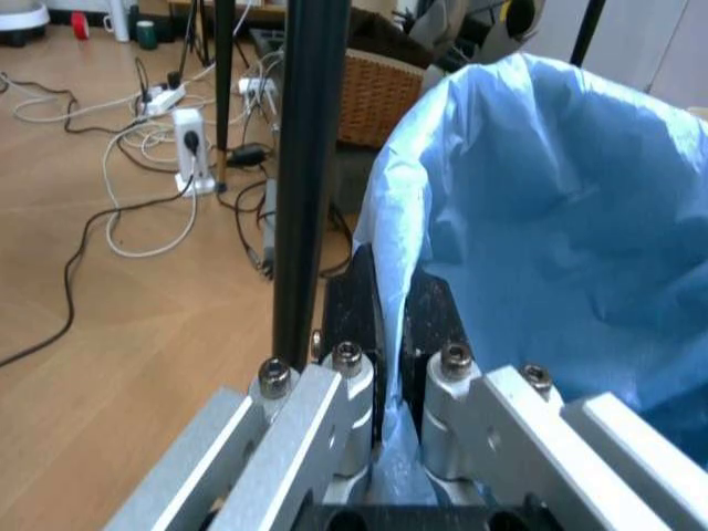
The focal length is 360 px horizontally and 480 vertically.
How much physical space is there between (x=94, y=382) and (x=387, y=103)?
0.81 m

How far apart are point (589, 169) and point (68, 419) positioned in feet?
2.28

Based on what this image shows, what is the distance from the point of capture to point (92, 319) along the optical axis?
2.183ft

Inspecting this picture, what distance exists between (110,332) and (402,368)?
73.5 cm

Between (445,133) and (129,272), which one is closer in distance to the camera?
(445,133)

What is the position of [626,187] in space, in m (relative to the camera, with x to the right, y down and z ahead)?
(0.123, -0.026, 0.159)

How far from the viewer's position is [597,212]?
16.7 centimetres

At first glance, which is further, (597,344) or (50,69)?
(50,69)

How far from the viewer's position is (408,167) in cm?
10.3

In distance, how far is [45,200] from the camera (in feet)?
2.91

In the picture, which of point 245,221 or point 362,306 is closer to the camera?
point 362,306

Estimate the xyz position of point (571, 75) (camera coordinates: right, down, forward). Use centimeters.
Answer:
(8.9, -5.8, 14.4)

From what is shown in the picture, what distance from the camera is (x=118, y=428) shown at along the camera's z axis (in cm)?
53.9

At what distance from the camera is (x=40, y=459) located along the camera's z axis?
19.57 inches

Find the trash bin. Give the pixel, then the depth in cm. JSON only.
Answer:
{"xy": [553, 221], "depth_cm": 17.2}

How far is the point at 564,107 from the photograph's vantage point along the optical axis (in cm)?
14.8

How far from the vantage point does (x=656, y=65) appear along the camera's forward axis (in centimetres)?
148.7

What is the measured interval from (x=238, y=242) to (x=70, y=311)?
0.34 m
